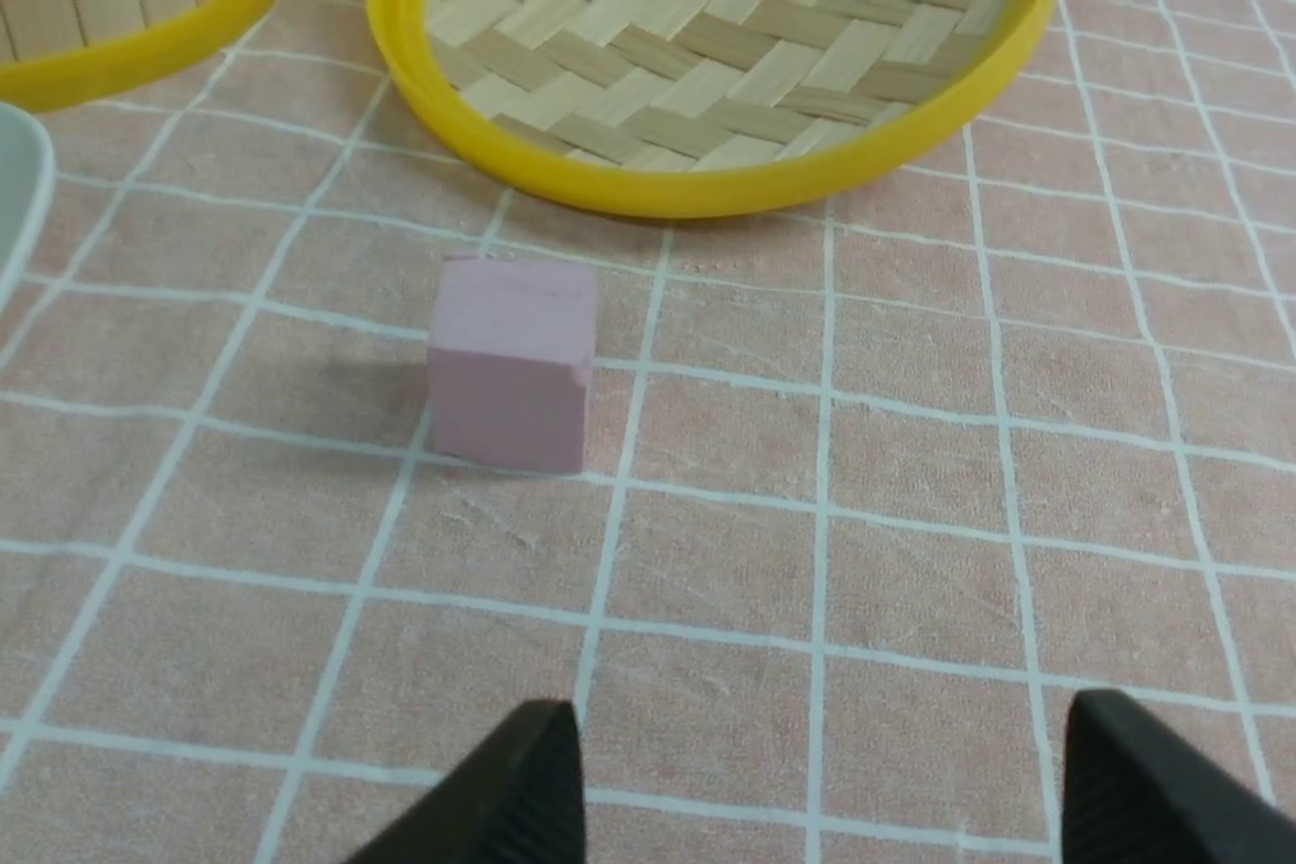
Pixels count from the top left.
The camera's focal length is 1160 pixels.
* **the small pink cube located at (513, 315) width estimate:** 3.5 cm
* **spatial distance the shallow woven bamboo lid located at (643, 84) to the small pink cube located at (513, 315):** 14.9 cm
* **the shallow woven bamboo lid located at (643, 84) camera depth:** 37.3 cm
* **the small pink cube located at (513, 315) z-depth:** 25.5 cm
